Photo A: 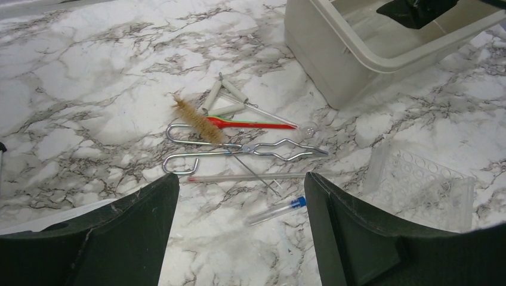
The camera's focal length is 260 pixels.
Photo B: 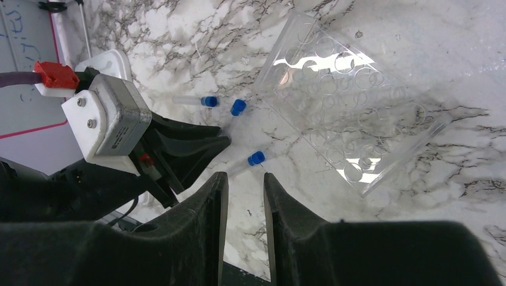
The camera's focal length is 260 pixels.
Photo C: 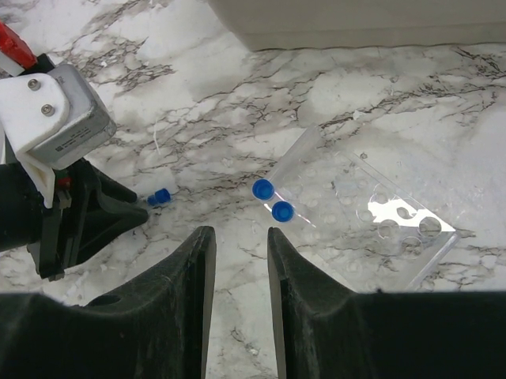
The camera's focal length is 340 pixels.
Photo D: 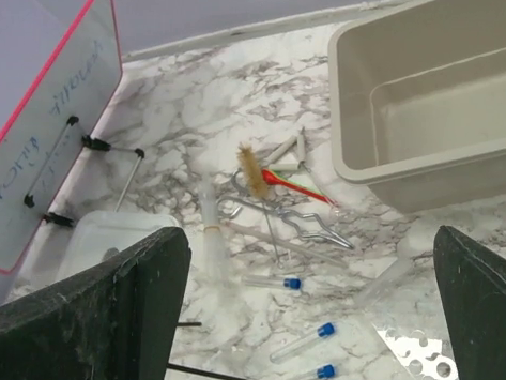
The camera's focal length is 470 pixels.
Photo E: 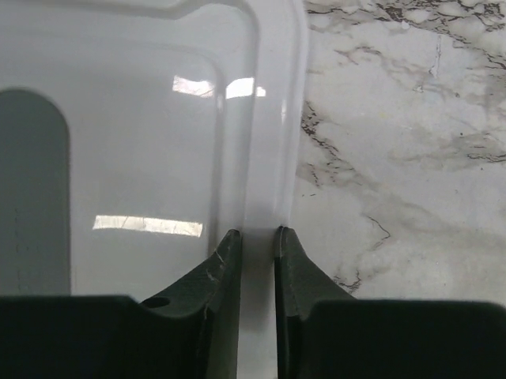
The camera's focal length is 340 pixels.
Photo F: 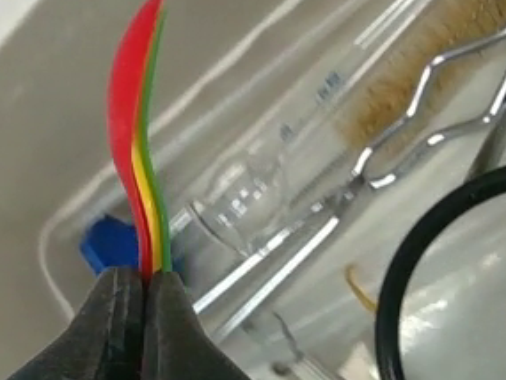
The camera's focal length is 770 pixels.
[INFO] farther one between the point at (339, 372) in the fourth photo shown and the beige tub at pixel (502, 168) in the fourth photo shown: the point at (339, 372) in the fourth photo shown
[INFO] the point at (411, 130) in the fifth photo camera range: 149 mm
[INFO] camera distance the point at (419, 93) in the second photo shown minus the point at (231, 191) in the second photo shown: -158 mm
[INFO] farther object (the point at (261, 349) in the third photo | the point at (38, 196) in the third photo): the point at (261, 349) in the third photo
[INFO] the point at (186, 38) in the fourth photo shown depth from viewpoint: 958 mm
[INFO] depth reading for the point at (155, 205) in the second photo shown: 496 mm
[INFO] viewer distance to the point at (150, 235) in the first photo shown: 105 mm
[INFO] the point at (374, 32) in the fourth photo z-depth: 531 mm
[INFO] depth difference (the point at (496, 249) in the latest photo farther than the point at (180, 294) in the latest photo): 162 mm
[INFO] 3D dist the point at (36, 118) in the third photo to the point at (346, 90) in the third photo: 237 mm
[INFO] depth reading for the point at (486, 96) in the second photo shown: 162 mm
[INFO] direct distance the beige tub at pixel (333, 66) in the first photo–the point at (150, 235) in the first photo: 314 mm
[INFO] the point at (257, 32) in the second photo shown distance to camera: 262 mm
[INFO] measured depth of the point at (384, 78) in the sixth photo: 292 mm
